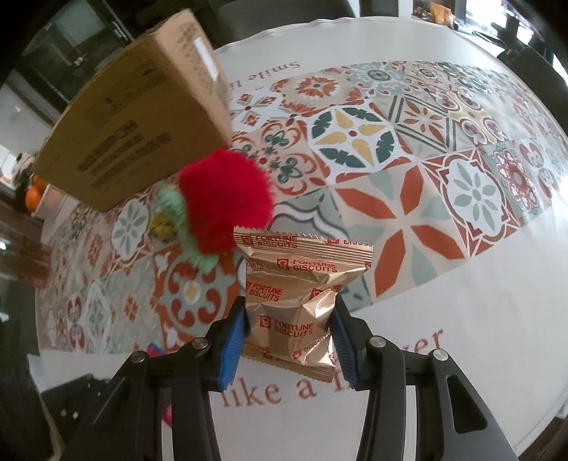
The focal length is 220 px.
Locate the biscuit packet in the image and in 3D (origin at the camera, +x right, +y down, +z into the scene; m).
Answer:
(295, 305), at (0.003, 0.027, 0.094)

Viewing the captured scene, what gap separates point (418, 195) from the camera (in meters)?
0.157

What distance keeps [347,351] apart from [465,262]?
13.4cm

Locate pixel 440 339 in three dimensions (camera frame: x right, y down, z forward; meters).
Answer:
(0.115, 0.071, 0.122)

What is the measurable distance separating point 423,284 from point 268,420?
16.0cm

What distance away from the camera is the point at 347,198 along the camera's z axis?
16.9 cm

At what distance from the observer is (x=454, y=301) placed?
0.127 m

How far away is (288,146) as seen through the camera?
19.7 cm

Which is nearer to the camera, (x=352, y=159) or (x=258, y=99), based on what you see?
(x=352, y=159)

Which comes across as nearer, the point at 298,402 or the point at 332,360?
the point at 332,360

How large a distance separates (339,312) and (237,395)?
0.119 metres

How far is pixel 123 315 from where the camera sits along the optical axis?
0.187 m

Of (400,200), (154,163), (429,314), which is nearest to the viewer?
(429,314)

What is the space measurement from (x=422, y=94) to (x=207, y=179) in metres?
0.272

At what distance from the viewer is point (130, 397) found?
4.3 cm

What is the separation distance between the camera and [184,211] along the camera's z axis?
4.95 inches

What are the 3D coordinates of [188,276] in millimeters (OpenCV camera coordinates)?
(-89, 28, 180)

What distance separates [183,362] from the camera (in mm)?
64
